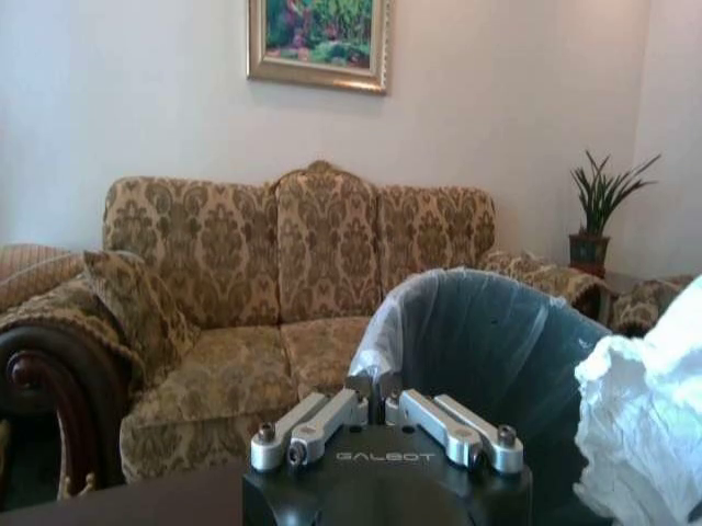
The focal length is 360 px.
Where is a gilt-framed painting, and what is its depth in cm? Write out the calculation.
Position in the image: (319, 42)
Opposite edges: (249, 47), (388, 47)
Size in the image = 388 - 249 = 139 px
Real size ≈ 79.4 cm
Distance from the camera = focal length × real size / size in the image = 360 × 79.4 / 139 = 205.6 cm
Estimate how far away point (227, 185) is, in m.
1.70
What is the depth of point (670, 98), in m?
2.74
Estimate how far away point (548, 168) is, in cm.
264.1
